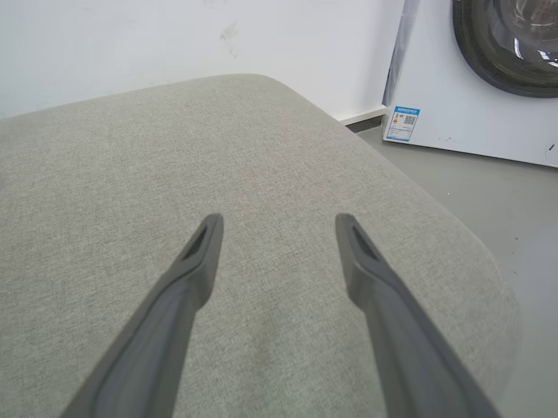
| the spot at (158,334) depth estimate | 2.5 inches. |
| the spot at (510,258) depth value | 23.1 inches. |
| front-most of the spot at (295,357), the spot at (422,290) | The spot at (295,357). |
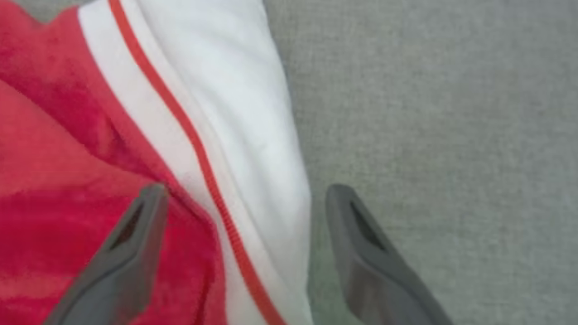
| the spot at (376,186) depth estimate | 5.5 inches. |
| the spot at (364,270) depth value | 3.3 inches. |
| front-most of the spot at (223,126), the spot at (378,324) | The spot at (378,324). |
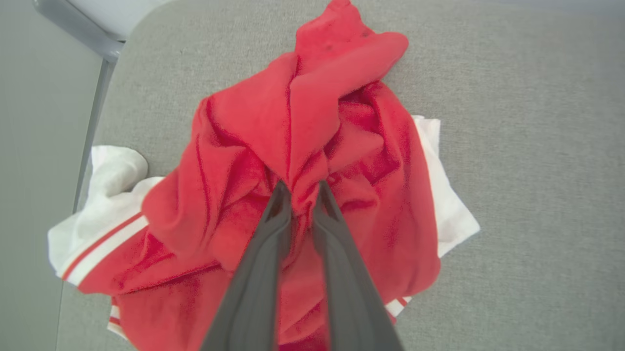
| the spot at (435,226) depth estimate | 5.9 inches. |
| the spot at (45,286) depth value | 17.5 inches. |
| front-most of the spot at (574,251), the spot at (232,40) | The spot at (574,251). |
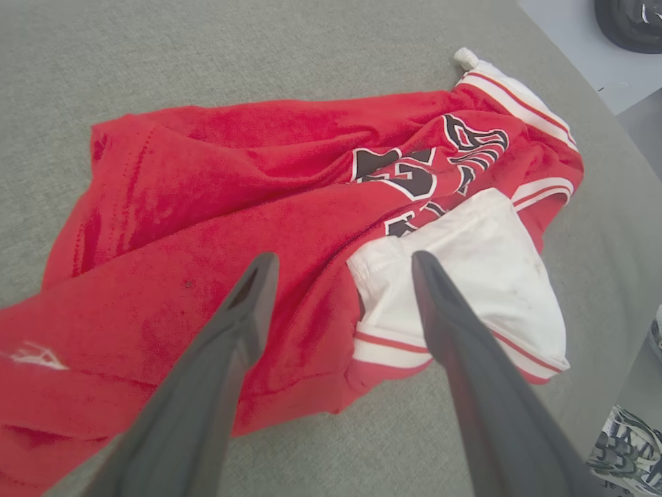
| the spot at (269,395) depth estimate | 5.9 inches. |
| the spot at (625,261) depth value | 12.7 inches. |
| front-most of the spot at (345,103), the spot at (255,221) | The spot at (255,221). |
